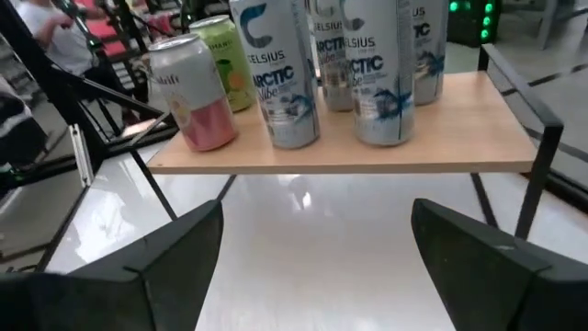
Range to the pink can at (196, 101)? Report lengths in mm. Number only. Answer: 313
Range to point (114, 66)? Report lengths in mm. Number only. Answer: 2053
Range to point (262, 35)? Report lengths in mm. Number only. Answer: 251
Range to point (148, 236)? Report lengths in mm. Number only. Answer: 75
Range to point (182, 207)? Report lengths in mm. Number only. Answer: 525
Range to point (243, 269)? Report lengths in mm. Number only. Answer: 388
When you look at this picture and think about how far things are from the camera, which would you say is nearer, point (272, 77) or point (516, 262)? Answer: point (516, 262)
